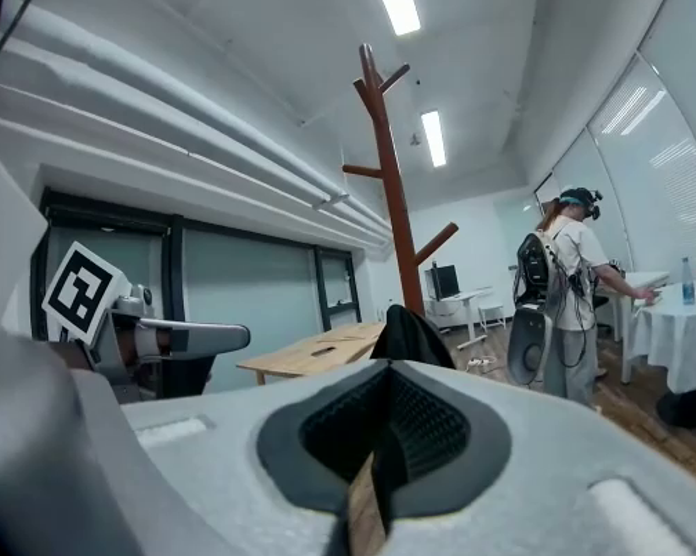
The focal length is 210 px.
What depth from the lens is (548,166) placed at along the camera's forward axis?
6.821 feet

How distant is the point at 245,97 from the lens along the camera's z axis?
1.533 m

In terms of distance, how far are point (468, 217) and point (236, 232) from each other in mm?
3942

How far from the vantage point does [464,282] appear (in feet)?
11.887

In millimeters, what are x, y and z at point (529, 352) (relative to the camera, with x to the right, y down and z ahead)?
(1056, 479, 932)

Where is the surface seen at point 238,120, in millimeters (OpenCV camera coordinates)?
(-647, -846, 941)

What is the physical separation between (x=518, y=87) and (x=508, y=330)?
388.0cm

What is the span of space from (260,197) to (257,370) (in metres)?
1.391

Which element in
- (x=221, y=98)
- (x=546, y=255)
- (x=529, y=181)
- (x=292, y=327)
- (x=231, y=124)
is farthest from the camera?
(x=529, y=181)

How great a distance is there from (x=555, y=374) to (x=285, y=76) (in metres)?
3.503

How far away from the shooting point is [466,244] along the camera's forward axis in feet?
11.890

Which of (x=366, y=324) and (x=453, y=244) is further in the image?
(x=453, y=244)

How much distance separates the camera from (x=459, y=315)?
3565mm

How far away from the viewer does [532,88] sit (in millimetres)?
1573

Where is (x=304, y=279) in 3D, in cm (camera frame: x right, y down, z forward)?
(-55.7, 2.0, 269.0)

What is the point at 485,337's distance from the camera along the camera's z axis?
9.223 feet

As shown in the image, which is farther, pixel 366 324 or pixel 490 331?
pixel 490 331

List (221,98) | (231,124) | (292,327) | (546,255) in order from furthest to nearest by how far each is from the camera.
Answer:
(292,327) → (221,98) → (231,124) → (546,255)

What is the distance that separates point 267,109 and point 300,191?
1.074 meters

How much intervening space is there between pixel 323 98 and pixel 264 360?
109.16 inches

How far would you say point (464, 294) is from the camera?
3.016 meters

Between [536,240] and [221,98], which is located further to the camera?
[221,98]

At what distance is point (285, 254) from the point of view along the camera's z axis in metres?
2.463
